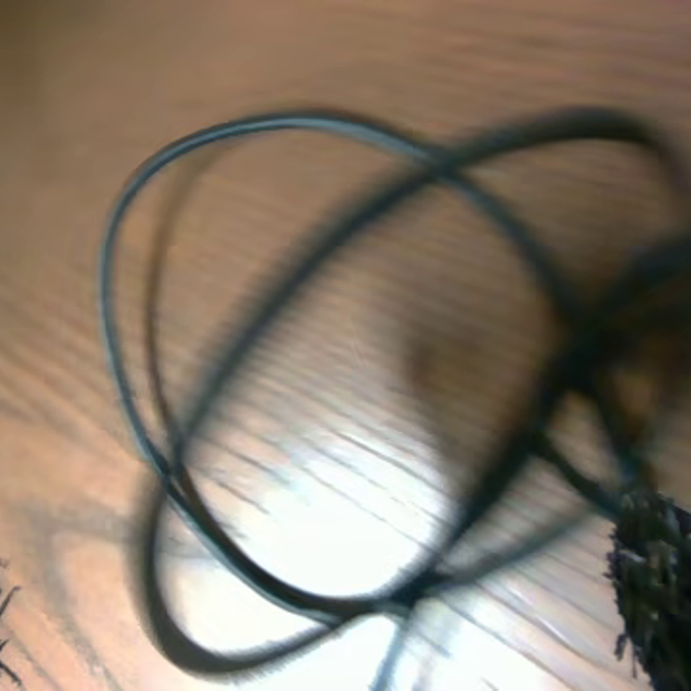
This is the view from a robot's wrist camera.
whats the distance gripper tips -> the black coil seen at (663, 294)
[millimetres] 113 millimetres
